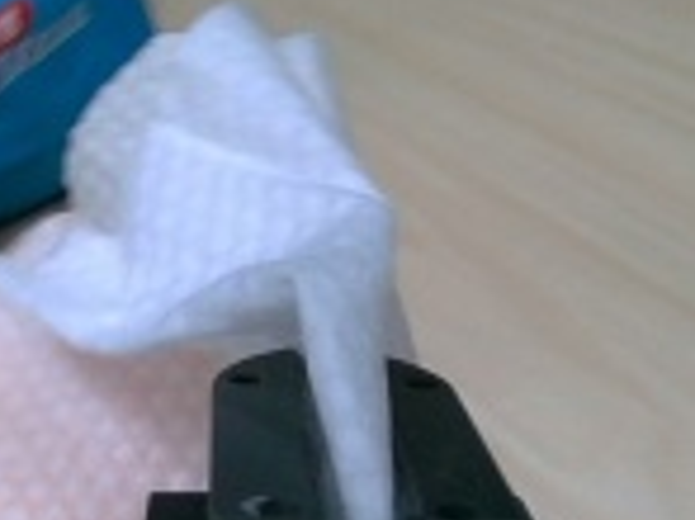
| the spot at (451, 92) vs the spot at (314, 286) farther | The spot at (451, 92). |
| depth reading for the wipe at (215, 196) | 11 centimeters. |
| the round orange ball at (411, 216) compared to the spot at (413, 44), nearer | Not visible. |
